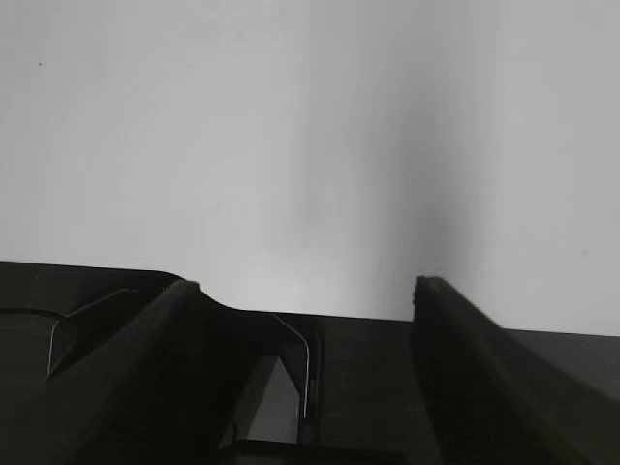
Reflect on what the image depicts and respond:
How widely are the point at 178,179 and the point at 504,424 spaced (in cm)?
31.3

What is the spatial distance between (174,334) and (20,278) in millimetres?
1279

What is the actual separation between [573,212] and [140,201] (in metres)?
0.310

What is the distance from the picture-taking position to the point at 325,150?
34.5 centimetres

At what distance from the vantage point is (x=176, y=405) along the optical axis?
0.102 metres

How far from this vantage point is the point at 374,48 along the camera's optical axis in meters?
0.342

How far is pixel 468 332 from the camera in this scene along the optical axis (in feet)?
0.295

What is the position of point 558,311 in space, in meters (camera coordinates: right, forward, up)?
(0.172, 0.335, -0.068)

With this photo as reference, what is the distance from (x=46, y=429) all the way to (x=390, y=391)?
1113 millimetres

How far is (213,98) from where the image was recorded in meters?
0.350

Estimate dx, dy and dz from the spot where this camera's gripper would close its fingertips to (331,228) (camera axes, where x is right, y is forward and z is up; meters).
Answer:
(0.015, 0.224, 0.016)

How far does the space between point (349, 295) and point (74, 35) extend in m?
0.280

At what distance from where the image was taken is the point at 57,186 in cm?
35.7

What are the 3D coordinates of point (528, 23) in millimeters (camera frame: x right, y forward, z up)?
(151, 334, 133)

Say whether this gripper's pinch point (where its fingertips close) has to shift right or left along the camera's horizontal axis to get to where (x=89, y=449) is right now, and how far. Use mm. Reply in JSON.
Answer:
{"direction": "left", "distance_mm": 28}

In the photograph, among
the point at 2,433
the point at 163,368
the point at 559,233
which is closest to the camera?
the point at 2,433

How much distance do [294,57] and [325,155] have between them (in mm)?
74

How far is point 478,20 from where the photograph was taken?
0.336 meters

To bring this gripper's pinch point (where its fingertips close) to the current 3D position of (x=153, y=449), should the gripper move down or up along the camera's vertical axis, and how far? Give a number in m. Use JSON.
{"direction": "down", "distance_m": 0.018}

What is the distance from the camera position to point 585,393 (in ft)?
0.234

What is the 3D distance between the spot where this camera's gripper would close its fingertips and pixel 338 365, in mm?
1022

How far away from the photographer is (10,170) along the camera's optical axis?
36.0 cm

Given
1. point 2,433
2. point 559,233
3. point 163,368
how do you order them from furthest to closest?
point 559,233
point 163,368
point 2,433

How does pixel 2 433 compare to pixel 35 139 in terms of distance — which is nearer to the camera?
pixel 2 433

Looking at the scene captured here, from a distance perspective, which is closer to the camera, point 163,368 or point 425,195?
point 163,368

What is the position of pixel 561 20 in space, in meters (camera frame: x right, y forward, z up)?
(0.173, 0.333, 0.135)

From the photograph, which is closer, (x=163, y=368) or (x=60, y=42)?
(x=163, y=368)
